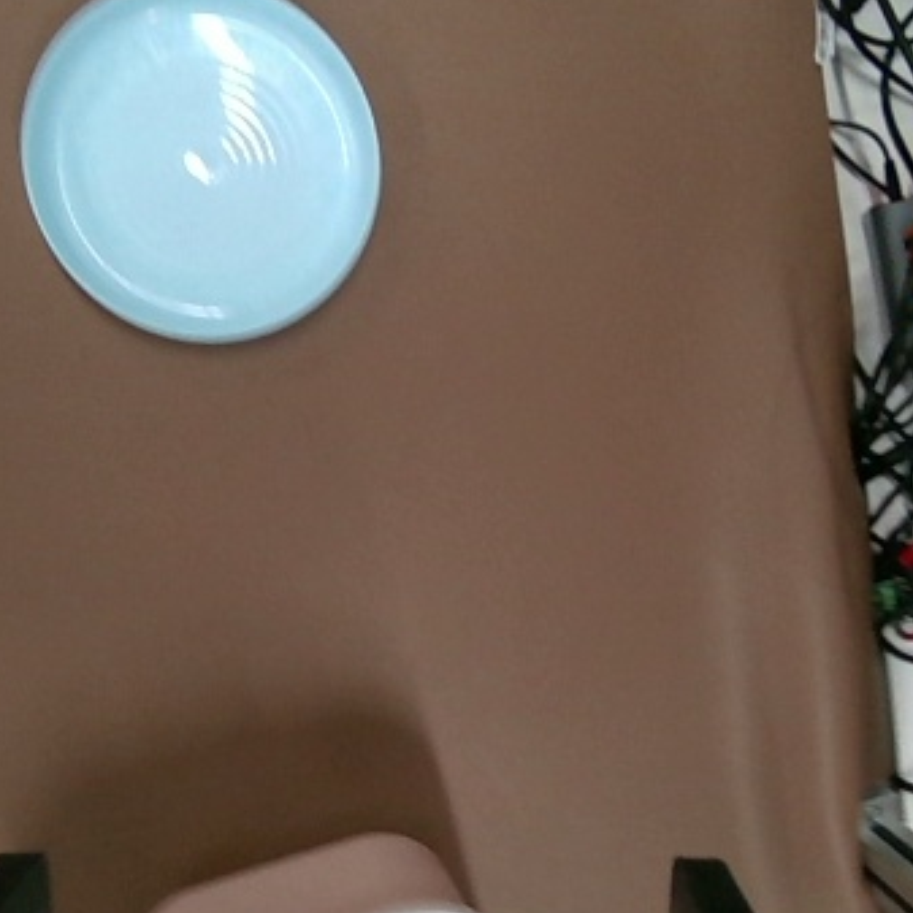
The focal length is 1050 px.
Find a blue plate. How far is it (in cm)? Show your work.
Position in the image: (196, 128)
Edges: (23, 158), (377, 158)
Apparent size = 377 - 23 = 354 px
Actual size ≈ 18.6 cm
Distance from the camera = focal length * actual size / apparent size = 1050 * 18.6 / 354 = 55.2 cm
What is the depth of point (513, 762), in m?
0.67
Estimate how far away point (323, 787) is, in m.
0.65
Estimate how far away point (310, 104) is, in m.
0.57
